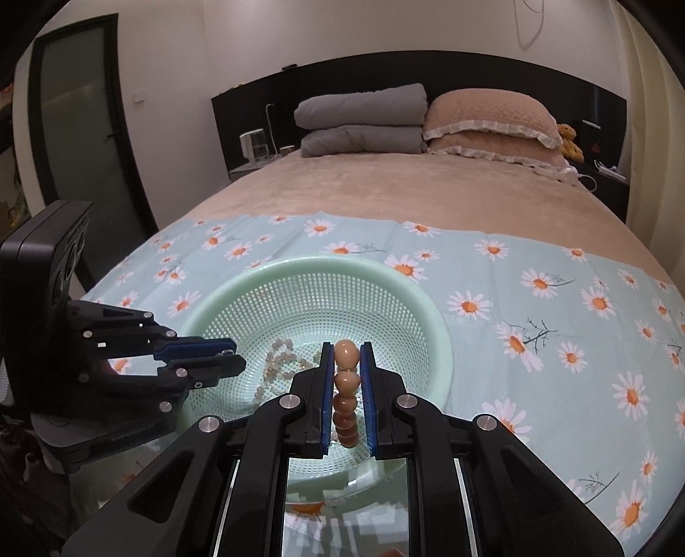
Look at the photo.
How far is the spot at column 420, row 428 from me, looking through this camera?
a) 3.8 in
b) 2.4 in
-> b) 2.4 in
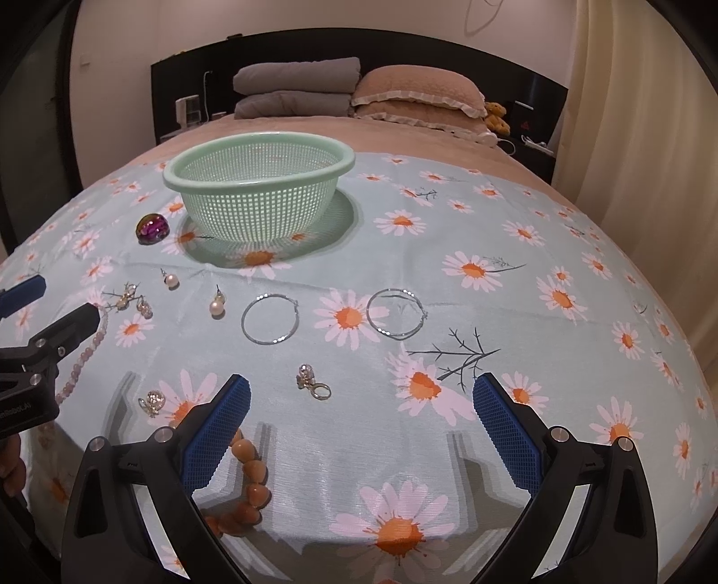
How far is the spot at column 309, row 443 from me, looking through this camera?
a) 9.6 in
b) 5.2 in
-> b) 5.2 in
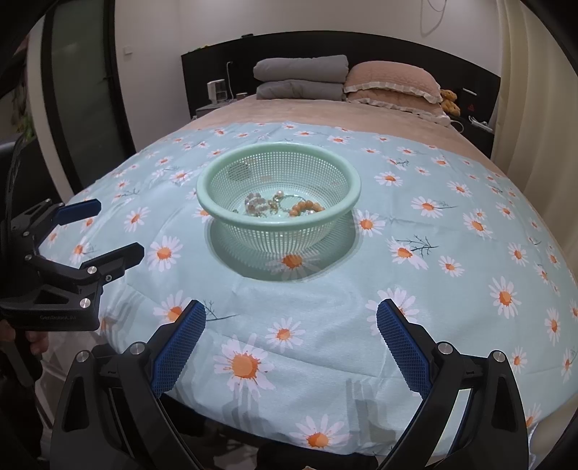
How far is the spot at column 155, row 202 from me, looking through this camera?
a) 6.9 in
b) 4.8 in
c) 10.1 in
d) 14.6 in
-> d) 14.6 in
